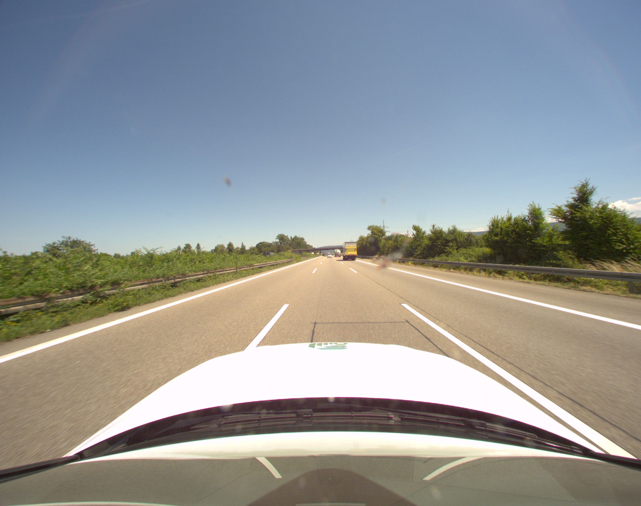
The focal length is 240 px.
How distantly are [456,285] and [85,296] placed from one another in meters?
13.0

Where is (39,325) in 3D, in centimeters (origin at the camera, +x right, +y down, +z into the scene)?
(-580, 148, 487)

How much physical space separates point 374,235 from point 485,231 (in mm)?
44431

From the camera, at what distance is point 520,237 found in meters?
16.6

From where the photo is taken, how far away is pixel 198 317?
5.86 m

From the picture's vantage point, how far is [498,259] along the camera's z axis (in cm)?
1742

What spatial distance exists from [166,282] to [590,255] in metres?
19.9

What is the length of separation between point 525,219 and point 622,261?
5.93m

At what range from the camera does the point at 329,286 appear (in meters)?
11.2

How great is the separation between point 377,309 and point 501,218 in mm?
18476

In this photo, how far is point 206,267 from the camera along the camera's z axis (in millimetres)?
12323

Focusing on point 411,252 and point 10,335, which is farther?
point 411,252

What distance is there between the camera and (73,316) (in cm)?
547

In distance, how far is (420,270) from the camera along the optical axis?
65.3 feet

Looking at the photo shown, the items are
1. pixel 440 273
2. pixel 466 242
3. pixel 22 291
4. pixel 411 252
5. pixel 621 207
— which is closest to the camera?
pixel 22 291

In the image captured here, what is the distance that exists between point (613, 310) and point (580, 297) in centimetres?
198

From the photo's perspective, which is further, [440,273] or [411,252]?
[411,252]

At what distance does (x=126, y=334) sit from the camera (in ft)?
15.3

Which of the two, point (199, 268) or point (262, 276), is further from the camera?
point (262, 276)

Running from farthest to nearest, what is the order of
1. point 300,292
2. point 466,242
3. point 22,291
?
point 466,242 → point 300,292 → point 22,291

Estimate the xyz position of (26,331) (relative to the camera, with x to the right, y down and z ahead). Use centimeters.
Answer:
(-580, 153, 466)

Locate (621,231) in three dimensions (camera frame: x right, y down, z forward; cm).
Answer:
(1378, -94, 1115)

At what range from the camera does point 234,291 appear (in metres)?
10.1
